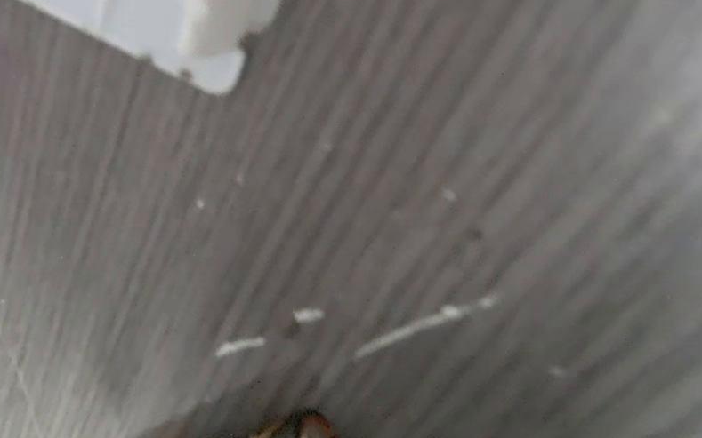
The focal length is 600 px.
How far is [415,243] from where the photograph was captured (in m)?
0.076

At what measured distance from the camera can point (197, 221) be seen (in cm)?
8.2

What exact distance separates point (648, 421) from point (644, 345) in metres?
0.010

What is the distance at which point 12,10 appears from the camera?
7.2cm

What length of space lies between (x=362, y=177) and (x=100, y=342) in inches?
2.22

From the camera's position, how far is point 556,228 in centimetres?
7.2

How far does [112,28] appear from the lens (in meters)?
0.069

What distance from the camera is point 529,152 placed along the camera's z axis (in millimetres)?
68

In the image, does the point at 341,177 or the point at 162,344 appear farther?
the point at 162,344

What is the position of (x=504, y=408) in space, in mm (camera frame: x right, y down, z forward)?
(18, 22, 85)

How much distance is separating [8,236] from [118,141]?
31mm

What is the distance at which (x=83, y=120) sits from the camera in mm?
78

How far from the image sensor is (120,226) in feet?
0.280

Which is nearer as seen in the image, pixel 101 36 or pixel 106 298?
pixel 101 36

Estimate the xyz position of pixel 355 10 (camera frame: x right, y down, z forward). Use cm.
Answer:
(0.0, -2.1, 6.4)

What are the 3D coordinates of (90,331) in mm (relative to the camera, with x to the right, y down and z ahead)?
(-45, 18, 98)

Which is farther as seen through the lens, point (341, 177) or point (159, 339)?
point (159, 339)

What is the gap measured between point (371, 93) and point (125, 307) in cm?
5.3

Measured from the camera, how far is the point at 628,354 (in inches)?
3.06
